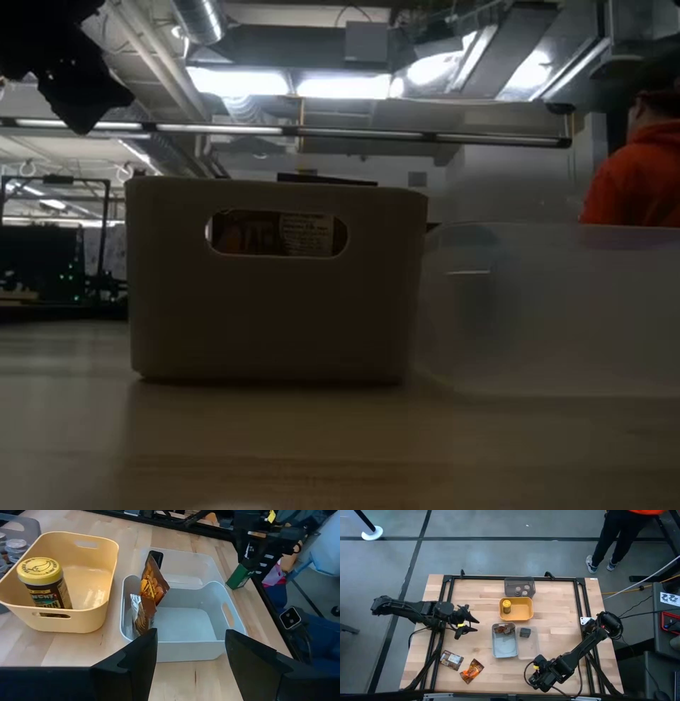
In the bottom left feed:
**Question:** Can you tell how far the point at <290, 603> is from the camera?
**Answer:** 201.4cm

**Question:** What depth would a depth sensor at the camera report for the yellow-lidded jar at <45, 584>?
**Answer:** 22.5cm

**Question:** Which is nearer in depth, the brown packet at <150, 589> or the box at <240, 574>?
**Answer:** the brown packet

